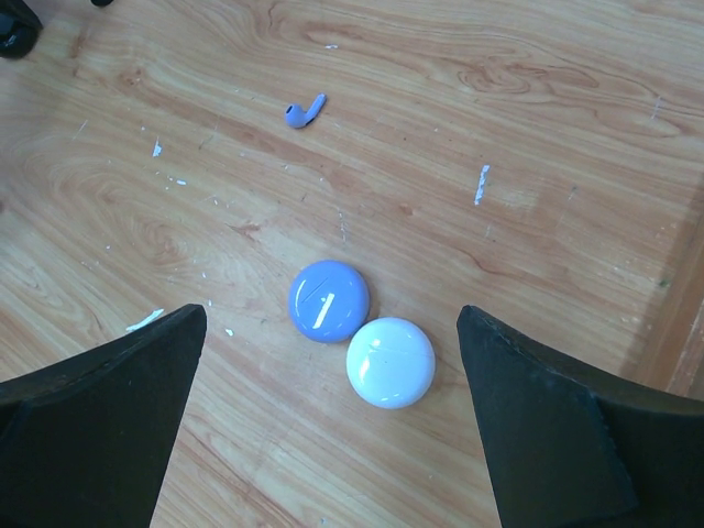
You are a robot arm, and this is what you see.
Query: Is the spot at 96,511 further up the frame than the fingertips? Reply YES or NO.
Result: NO
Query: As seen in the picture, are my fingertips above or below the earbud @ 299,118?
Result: below
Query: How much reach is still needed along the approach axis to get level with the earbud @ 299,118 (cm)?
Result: approximately 18.8 centimeters
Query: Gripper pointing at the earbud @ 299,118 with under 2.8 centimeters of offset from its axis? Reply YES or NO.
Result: NO
